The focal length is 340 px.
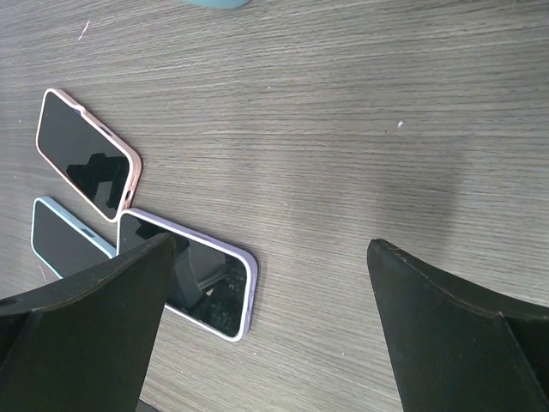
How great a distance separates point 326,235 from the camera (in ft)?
0.743

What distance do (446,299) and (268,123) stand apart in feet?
0.594

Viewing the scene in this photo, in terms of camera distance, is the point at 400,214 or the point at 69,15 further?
the point at 69,15

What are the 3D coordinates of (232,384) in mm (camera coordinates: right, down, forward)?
(-37, 154, 286)

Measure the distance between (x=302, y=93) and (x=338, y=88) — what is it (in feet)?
0.081

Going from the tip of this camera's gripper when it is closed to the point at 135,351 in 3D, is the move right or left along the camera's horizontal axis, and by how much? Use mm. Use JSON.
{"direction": "left", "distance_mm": 43}

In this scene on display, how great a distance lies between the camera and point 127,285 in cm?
10.3

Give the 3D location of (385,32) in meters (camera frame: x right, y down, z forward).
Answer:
(0.063, -0.100, 0.192)

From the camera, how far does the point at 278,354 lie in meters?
0.259

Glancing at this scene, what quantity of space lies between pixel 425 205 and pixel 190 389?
26.7cm

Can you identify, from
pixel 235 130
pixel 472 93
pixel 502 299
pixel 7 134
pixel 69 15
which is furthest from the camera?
pixel 7 134

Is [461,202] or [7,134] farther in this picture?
[7,134]

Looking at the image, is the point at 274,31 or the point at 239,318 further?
the point at 239,318

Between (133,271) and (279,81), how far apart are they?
167 mm

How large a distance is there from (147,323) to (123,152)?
8.49 inches

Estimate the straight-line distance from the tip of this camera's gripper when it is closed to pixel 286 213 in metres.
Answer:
0.091

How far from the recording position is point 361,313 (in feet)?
0.727

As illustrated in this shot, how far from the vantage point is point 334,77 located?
0.210 metres

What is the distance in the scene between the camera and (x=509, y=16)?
6.47 inches

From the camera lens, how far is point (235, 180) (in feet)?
0.841

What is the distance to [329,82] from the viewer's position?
212mm

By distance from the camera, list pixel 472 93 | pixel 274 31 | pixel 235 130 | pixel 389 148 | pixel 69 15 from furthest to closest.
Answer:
1. pixel 69 15
2. pixel 235 130
3. pixel 274 31
4. pixel 389 148
5. pixel 472 93

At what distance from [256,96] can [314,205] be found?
0.088m

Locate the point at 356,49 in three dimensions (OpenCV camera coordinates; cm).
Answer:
(4.9, -9.4, 20.1)

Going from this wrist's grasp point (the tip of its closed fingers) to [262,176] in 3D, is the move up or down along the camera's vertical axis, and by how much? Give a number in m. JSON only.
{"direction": "up", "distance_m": 0.039}

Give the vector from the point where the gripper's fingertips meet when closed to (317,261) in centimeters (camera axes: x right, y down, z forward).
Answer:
(3.2, 2.0, 8.3)

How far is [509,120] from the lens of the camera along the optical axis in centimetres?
16.9
